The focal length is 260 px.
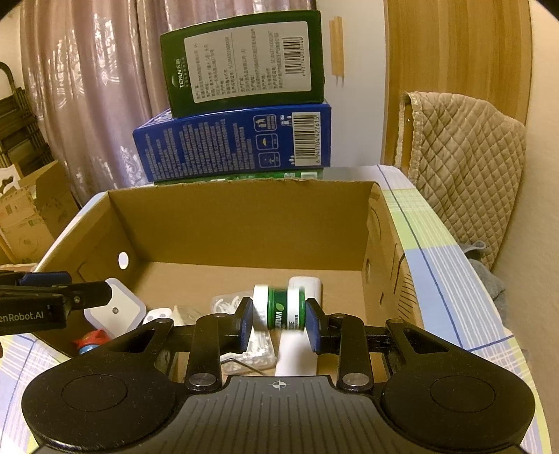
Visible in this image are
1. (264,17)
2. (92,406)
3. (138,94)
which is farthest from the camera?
(138,94)

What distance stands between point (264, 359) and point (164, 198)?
0.697 feet

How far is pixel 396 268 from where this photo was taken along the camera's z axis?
6.56 inches

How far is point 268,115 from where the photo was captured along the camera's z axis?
0.304m

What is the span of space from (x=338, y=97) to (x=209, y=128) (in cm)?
72.7

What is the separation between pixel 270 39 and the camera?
0.241 m

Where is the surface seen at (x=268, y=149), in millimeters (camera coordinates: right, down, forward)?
(-14, -123, 336)

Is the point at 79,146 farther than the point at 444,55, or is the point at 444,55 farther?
the point at 79,146

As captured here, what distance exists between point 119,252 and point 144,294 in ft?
0.229

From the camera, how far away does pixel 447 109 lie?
0.424 m

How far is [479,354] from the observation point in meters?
0.210

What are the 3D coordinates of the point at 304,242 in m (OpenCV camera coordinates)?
(0.030, 0.001, 0.306)

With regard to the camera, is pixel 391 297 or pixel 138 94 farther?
pixel 138 94

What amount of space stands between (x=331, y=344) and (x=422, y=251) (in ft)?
1.042

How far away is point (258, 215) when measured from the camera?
28.9cm

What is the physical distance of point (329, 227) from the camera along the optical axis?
287 mm

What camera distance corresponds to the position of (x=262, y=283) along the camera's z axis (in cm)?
32.6

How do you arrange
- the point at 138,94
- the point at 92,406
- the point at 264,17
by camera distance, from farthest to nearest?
the point at 138,94 → the point at 264,17 → the point at 92,406

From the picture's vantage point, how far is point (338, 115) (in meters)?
0.900

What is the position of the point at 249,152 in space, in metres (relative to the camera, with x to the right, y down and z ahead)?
(-0.039, -0.121, 0.338)

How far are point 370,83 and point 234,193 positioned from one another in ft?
1.666

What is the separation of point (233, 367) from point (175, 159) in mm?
286

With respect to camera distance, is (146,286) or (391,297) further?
(146,286)
